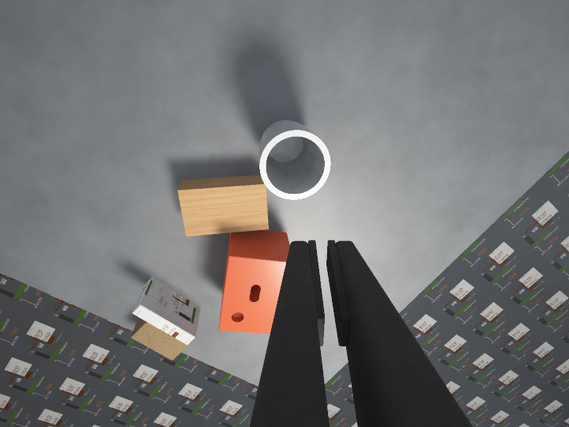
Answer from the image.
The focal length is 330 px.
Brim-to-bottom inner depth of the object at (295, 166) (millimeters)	76
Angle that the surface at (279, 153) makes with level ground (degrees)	0
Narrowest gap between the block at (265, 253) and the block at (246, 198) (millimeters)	7
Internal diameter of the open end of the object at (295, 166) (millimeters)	44
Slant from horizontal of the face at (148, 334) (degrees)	0
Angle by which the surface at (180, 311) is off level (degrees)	90
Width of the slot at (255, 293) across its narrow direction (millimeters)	9
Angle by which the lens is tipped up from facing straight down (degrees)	25
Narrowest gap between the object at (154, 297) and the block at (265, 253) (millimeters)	31
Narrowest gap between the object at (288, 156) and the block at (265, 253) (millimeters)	68
